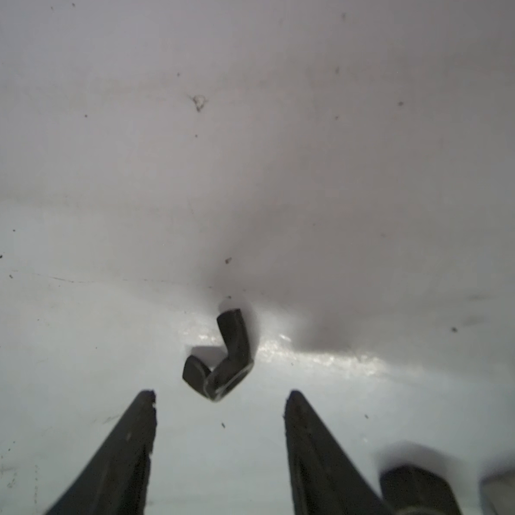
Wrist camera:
horizontal and vertical end effector correction for the black hex nut seen at (416, 492) (centimeters; positive means right and up) ... (6.8, -2.8)
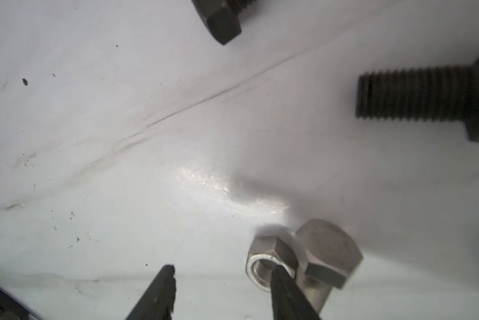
horizontal and vertical end effector correction for the smaller silver nut seen at (271, 253) (centimeters; use signs: + is right and up) ... (2.3, 0.3)
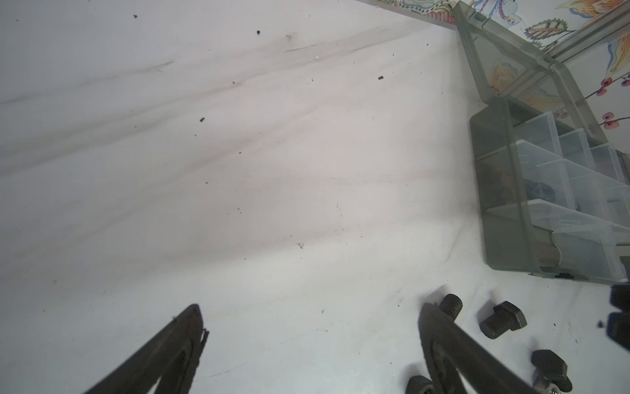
horizontal and vertical end effector correction for the black screw seen at (508, 317) (centimeters; count right and up as positive) ... (19.9, -11.8)
